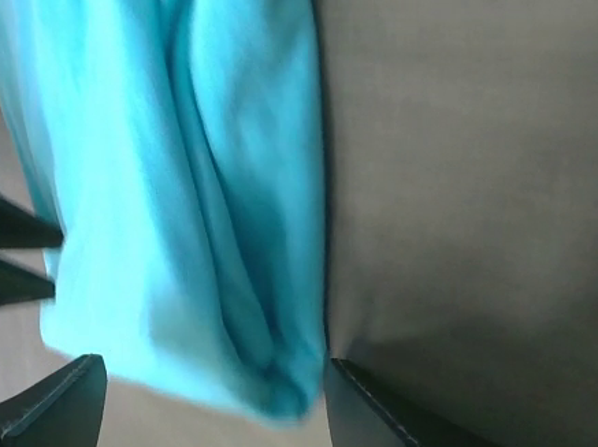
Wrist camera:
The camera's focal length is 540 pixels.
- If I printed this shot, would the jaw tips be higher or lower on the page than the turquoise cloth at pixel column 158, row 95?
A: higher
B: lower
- B
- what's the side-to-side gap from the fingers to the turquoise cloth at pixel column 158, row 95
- left: 16 millimeters
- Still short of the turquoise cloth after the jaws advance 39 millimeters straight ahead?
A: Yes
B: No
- A
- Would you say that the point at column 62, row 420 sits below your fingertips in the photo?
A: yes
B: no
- A
